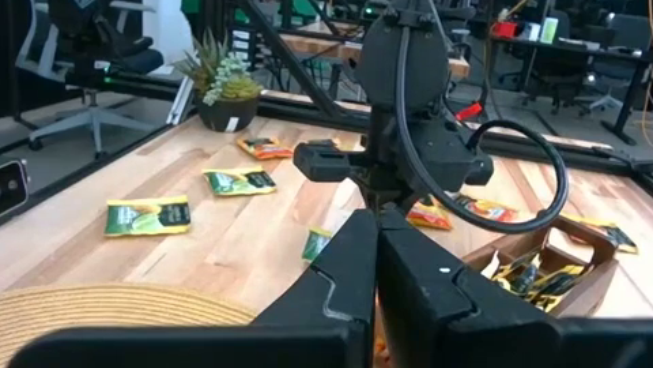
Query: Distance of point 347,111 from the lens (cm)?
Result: ~80.0 cm
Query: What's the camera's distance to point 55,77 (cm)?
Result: ~220.6 cm
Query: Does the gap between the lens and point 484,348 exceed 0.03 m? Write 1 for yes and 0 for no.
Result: 1
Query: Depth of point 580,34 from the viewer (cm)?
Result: ~368.5 cm
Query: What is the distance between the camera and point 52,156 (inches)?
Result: ~92.3 in
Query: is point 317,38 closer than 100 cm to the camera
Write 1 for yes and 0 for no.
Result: 0
